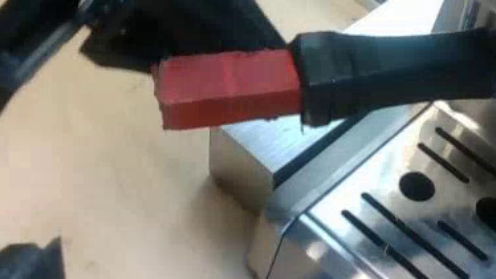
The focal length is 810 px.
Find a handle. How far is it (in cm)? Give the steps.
Location: (391, 72)
Edge pixels: (361, 36), (373, 111)
Size in the image = sqrt((373 - 361)^2 + (111 - 36)^2) = 76 px
Actual size: about 3.0 cm
Depth = focal length * actual size / size in the image = 810 * 3.0 / 76 = 32.0 cm
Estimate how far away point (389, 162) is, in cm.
42.7
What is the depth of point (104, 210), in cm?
45.9
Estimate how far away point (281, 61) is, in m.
0.301
